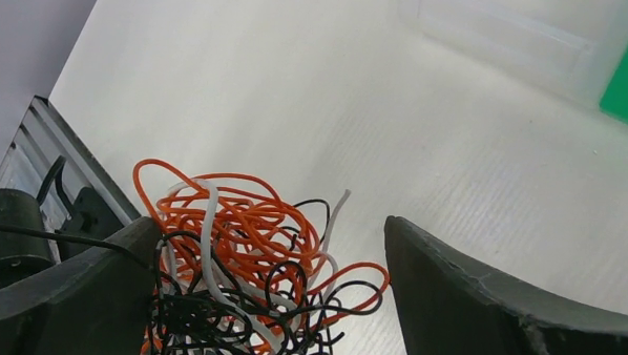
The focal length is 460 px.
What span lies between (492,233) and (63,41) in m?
0.573

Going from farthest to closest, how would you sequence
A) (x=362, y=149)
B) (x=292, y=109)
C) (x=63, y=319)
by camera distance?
(x=292, y=109) > (x=362, y=149) > (x=63, y=319)

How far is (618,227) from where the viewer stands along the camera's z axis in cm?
23.0

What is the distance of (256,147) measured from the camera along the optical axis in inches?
14.10

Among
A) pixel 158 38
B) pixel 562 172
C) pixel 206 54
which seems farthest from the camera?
pixel 158 38

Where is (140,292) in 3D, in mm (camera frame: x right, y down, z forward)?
(-47, 31, 120)

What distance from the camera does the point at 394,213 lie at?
0.948 feet

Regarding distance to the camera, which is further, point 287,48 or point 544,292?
point 287,48

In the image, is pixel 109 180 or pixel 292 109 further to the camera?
pixel 109 180

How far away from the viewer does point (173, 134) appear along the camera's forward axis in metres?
0.415

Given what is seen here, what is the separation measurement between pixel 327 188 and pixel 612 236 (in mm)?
162

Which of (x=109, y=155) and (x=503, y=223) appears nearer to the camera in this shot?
(x=503, y=223)

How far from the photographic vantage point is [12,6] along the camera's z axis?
20.15 inches

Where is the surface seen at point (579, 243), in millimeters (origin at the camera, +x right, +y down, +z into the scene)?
(131, 33, 236)

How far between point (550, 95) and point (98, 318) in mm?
250

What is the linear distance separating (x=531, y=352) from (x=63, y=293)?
0.258 ft

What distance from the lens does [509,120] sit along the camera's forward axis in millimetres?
264

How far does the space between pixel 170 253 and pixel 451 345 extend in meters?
0.095

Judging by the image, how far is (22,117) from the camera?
1.917 ft

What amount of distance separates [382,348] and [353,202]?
0.092 metres

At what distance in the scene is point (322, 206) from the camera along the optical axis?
316 millimetres

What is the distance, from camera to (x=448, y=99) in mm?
285

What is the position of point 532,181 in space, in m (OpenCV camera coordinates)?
(0.116, 0.002, 0.252)
